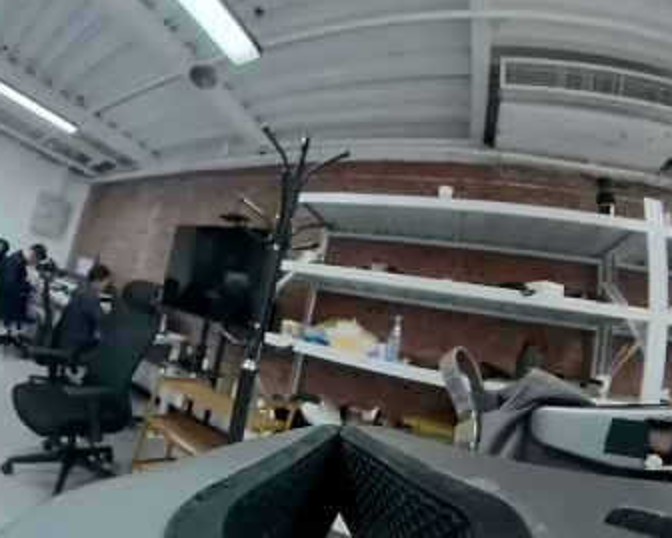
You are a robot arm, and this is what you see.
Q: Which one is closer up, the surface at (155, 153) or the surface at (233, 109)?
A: the surface at (233, 109)
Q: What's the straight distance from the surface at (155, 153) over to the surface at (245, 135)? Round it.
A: roughly 1.9 meters
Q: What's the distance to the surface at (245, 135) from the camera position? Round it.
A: roughly 2.7 meters
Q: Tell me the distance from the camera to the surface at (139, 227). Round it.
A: roughly 3.3 meters
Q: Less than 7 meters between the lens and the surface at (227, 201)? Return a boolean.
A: true
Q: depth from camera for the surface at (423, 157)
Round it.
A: roughly 2.2 meters
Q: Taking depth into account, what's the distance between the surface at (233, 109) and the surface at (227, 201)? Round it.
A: roughly 0.9 meters
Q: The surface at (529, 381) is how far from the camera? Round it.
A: roughly 0.2 meters
